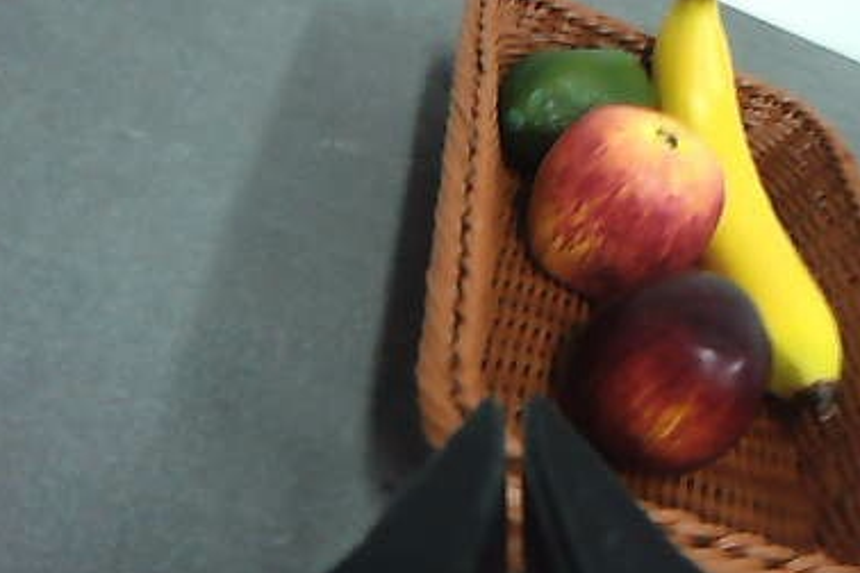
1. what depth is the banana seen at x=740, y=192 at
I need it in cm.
42.6
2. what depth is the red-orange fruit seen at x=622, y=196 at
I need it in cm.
36.1
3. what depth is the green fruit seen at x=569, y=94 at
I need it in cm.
42.0
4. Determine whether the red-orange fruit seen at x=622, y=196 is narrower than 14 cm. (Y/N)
Y
